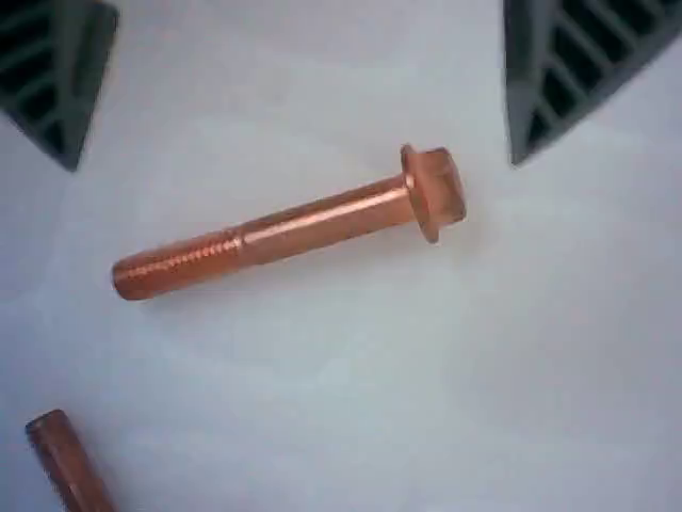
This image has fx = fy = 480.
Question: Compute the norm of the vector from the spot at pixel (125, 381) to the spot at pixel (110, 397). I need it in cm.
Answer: 0.9

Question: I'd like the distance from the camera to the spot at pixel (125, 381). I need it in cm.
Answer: 21.1

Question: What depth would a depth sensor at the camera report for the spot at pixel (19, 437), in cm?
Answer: 21.1

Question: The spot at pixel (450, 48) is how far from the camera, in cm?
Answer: 21.8

